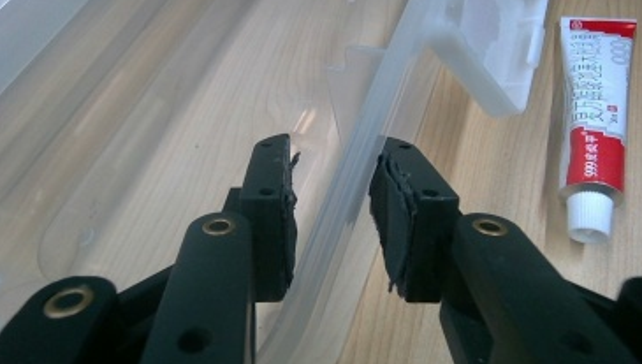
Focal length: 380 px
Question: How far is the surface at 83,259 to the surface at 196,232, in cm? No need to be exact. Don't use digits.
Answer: sixteen centimetres

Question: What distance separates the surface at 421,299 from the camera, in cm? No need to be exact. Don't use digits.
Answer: nine centimetres

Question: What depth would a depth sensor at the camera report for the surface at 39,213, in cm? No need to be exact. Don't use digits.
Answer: twenty-one centimetres

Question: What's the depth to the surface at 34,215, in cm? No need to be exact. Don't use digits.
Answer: twenty-two centimetres

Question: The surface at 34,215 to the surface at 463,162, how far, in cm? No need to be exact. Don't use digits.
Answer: twenty-four centimetres

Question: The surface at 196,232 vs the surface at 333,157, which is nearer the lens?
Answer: the surface at 196,232

